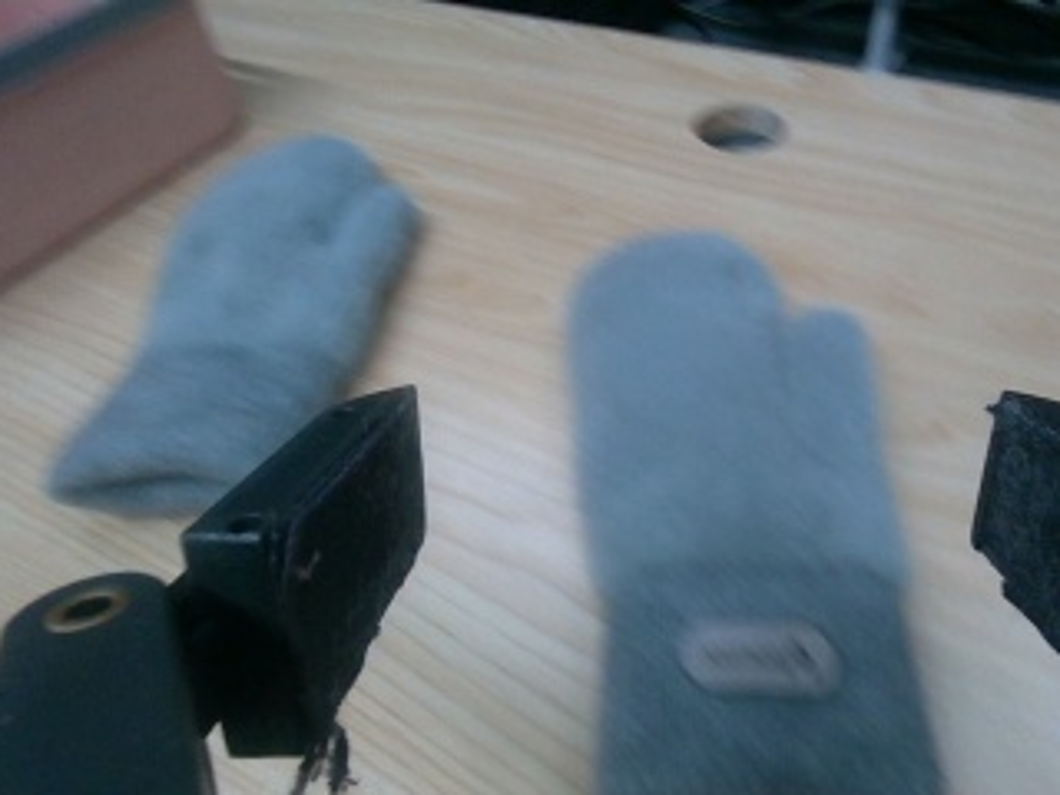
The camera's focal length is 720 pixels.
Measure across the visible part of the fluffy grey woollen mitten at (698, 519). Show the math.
Actual size ~ 8.9 cm
Opposite edges: (592, 527), (893, 506)
Size in pixels = sqrt((893 - 592)**2 + (527 - 506)**2) = 302 px
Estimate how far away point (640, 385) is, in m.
0.239
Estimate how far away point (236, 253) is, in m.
0.298
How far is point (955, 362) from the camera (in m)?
0.279
